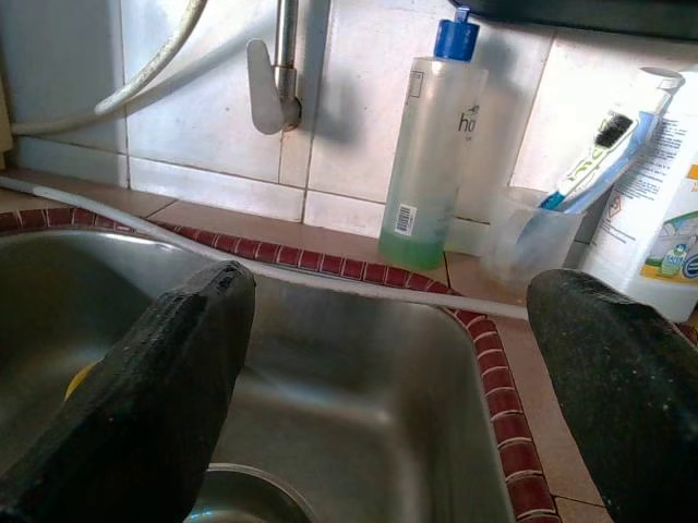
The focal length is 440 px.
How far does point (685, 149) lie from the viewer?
320mm

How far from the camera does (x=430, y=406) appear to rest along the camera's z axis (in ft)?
1.165

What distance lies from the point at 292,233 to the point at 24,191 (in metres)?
0.253

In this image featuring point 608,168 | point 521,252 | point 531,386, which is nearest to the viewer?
point 531,386

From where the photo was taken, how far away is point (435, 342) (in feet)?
1.154

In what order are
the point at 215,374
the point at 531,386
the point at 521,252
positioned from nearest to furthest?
the point at 215,374, the point at 531,386, the point at 521,252

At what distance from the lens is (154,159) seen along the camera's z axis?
45.2 centimetres

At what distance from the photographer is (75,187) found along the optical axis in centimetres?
44.1

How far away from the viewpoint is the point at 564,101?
387 mm

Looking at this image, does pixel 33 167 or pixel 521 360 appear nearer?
pixel 521 360

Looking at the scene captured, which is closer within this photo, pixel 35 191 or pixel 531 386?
pixel 531 386

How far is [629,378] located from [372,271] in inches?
12.71

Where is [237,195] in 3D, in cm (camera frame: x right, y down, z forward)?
(-11.6, -6.1, 45.6)

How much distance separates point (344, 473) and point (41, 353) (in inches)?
11.51

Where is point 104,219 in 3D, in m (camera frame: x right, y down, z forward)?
(-0.222, -0.031, 0.395)

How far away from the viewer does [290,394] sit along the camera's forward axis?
1.371 feet

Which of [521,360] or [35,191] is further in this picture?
[35,191]

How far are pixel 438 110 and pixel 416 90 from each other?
0.026 metres

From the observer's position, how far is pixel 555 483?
0.212 metres

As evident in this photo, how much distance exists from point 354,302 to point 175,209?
0.691 feet

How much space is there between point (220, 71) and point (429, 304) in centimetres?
29.0

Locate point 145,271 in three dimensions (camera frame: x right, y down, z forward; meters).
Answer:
(-0.187, 0.017, 0.402)

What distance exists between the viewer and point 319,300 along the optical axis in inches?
14.97
